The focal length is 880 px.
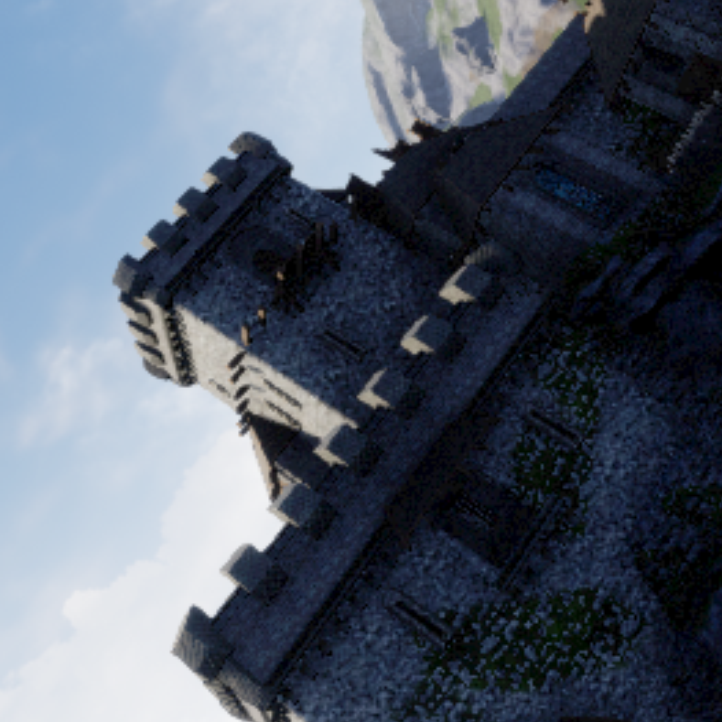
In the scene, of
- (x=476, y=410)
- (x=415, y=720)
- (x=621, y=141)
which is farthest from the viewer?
(x=621, y=141)

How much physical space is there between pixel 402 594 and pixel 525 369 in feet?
34.7

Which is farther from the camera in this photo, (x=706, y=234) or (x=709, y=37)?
(x=709, y=37)

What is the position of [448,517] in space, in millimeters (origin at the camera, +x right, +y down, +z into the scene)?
(3099, 5965, 34418)

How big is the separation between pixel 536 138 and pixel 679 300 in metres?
9.86

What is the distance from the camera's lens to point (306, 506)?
32.8m

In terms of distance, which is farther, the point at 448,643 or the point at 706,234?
the point at 706,234

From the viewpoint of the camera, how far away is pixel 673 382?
121ft

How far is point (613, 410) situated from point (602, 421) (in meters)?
0.69

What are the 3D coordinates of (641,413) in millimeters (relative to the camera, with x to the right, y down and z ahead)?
(10594, 2037, 36424)

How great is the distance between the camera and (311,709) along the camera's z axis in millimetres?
30626

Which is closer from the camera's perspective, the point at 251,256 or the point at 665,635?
the point at 665,635

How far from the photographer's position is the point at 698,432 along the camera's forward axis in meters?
36.0

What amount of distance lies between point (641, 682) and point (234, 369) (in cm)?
2370

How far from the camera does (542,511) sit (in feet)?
111

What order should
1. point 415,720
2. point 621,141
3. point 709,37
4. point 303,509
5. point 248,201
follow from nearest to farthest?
point 415,720 < point 303,509 < point 709,37 < point 248,201 < point 621,141

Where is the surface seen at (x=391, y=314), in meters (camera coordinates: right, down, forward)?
(1.21, -2.30, 44.12)

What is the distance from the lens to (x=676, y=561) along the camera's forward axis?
33611mm

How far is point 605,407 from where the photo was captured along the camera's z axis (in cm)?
3644

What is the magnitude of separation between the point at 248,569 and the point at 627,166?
2463 cm

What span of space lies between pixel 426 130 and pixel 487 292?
60.5 feet

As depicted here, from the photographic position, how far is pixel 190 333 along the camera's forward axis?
45678 mm

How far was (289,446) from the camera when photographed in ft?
155
